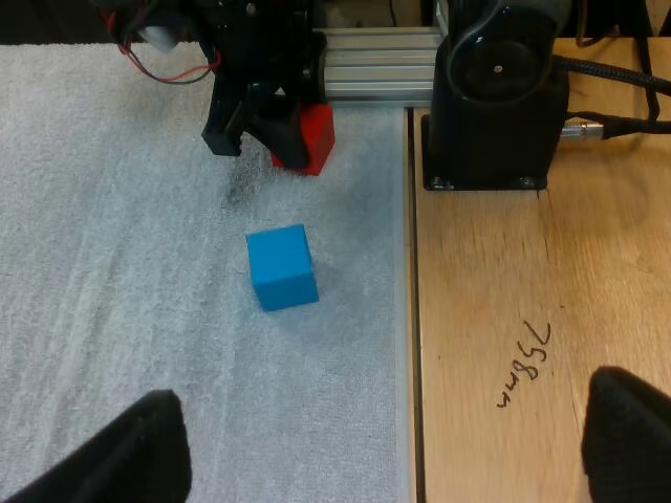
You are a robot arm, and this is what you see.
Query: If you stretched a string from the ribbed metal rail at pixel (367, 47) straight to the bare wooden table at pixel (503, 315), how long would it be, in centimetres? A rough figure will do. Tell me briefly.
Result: Looks like 27 cm.
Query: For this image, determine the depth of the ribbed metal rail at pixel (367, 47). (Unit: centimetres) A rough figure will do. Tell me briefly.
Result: It's about 55 cm away.
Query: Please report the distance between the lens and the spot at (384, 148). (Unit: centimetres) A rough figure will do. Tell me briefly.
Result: Roughly 52 cm.
